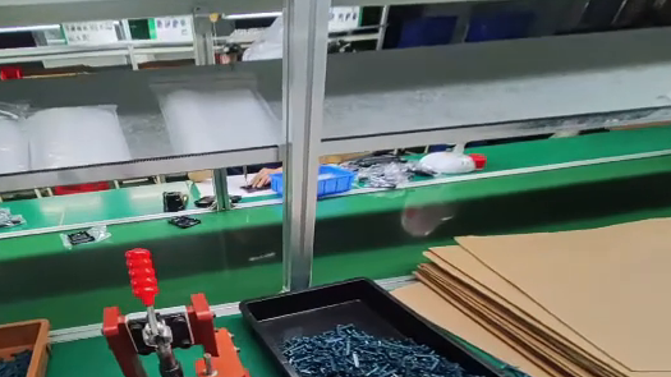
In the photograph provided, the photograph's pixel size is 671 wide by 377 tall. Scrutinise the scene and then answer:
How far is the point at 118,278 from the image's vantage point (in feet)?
3.397

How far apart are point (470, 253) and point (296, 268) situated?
34.0cm

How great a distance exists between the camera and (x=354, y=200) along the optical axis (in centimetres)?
189.2

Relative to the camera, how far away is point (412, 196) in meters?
2.050

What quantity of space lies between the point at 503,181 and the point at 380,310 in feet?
4.029

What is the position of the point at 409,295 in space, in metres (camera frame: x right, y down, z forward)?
(0.148, 0.269, 0.793)

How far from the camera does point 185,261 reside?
115.7 centimetres

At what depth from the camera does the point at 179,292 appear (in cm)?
117.8

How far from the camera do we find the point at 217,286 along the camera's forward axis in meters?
1.294

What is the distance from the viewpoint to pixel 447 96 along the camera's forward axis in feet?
2.768

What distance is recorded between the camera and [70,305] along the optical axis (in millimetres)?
1013

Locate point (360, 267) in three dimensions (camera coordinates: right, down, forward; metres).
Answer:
(0.070, 0.253, 1.028)

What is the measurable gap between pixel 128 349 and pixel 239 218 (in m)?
0.965

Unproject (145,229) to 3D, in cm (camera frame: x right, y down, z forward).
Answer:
(-54.9, 13.3, 112.0)

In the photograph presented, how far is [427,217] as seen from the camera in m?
1.871
